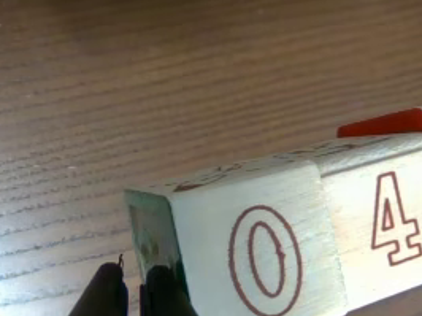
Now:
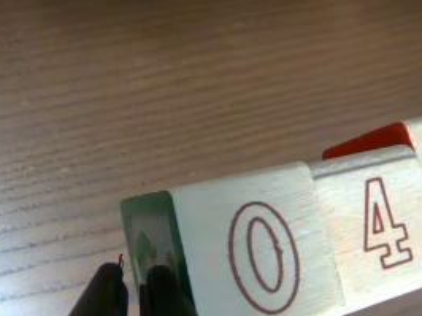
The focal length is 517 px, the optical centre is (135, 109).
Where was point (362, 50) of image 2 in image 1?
[391, 39]
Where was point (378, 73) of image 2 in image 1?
[407, 64]
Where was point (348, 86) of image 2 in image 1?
[374, 78]
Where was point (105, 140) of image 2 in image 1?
[115, 136]
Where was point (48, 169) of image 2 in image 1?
[54, 166]
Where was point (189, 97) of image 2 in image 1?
[206, 90]
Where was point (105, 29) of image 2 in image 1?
[116, 16]
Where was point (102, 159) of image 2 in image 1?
[112, 156]
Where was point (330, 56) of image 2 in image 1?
[357, 46]
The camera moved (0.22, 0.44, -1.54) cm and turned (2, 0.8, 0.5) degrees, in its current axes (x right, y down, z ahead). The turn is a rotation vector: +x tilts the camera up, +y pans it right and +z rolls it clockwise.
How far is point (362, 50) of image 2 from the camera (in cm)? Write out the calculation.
In image 1: (391, 39)
Lens distortion: small
Corrected for the turn = (391, 39) rotated by (-2, -0.8, -0.5) degrees = (380, 56)
Parallax in x = 380 - 362 = 18 px
Pixels from centre = 380 - 135 = 245 px
Depth = (focal length * move right - pixels from centre * move ahead) / parallax = (517 * 0.22 - 245 * (-1.54)) / 18 = (113.74 - (-377.3)) / 18 = 491.04 / 18 = 27.3 cm
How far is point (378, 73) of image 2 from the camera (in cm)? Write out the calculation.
In image 1: (407, 64)
Lens distortion: small
Corrected for the turn = (407, 64) rotated by (-2, -0.8, -0.5) degrees = (397, 80)
Parallax in x = 397 - 378 = 19 px
Pixels from centre = 397 - 135 = 262 px
Depth = (focal length * move right - pixels from centre * move ahead) / parallax = (517 * 0.22 - 262 * (-1.54)) / 19 = (113.74 - (-403.48)) / 19 = 517.22 / 19 = 27.2 cm
